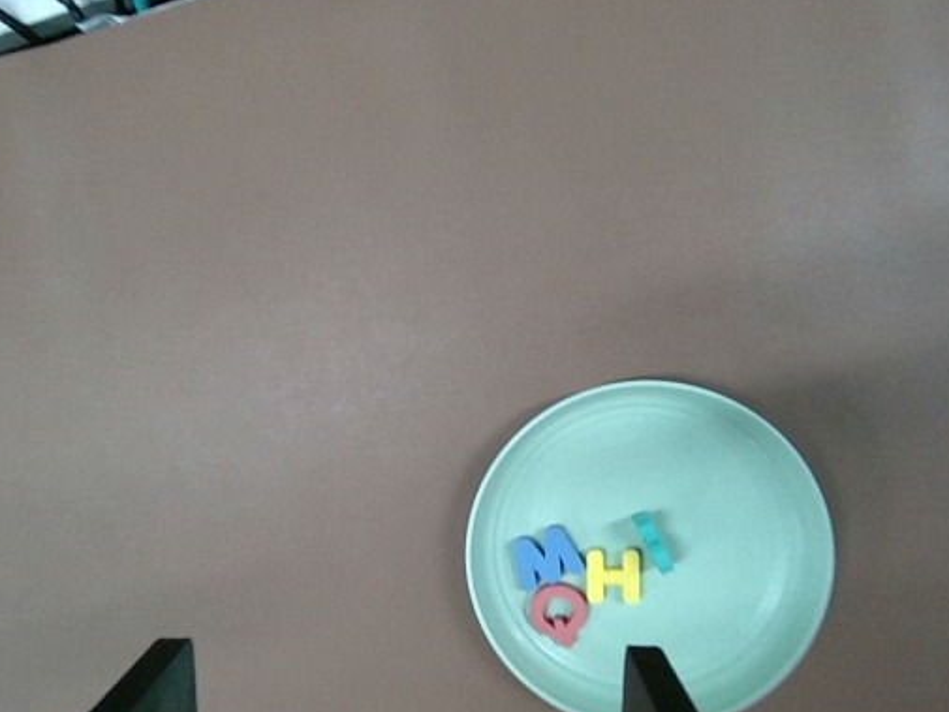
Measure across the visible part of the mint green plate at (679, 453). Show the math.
Physical span ≈ 20.0 cm
Edge pixels: (466, 554), (833, 554)
Apparent span = 833 - 466 = 367 px
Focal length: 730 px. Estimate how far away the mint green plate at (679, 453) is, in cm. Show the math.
Distance from the camera = focal length * physical span / apparent span = 730 * 20.0 / 367 = 39.8 cm
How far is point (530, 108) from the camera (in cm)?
41.9
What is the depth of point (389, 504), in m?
0.445
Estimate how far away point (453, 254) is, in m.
0.430
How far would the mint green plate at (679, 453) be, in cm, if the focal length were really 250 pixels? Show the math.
Distance from the camera = focal length * physical span / apparent span = 250 * 20.0 / 367 = 13.6 cm
